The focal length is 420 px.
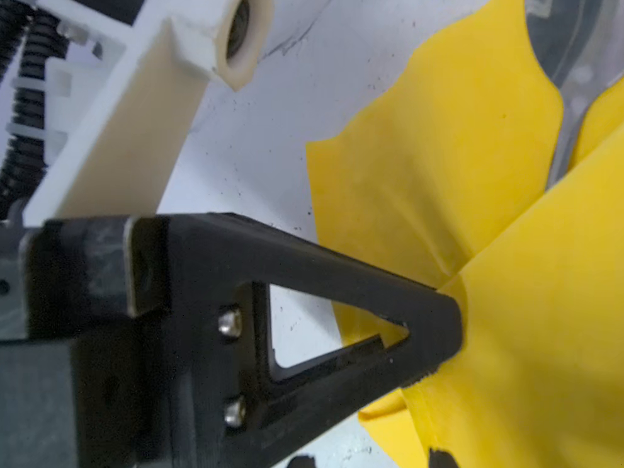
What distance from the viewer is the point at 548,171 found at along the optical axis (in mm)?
105

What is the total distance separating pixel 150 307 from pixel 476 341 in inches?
3.35

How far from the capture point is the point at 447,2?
0.445 ft

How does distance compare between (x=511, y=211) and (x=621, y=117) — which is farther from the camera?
(x=511, y=211)

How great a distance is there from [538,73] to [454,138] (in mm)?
30

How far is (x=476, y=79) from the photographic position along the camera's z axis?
0.123 metres

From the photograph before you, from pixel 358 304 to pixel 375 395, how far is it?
0.024m

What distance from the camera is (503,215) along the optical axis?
0.378 feet

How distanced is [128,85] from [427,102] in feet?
0.290

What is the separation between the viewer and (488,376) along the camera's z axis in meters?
0.114

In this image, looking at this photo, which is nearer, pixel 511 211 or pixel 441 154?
pixel 511 211

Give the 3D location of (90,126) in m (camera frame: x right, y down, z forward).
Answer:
(-0.049, -0.022, 0.102)

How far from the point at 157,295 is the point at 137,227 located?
1.6cm

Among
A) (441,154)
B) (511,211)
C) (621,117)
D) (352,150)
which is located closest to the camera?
(621,117)

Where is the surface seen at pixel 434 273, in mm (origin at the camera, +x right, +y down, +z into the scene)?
(41, 12, 137)

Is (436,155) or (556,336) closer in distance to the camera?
(556,336)

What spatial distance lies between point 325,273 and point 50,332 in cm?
5.8

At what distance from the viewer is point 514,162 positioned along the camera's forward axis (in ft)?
0.370

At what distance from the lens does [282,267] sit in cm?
10.8

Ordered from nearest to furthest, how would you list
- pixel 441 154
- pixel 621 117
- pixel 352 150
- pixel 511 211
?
pixel 621 117, pixel 511 211, pixel 441 154, pixel 352 150

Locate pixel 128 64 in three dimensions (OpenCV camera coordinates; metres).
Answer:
(-0.042, -0.037, 0.105)

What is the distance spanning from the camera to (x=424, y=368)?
0.375 ft

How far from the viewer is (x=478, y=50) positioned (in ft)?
0.402
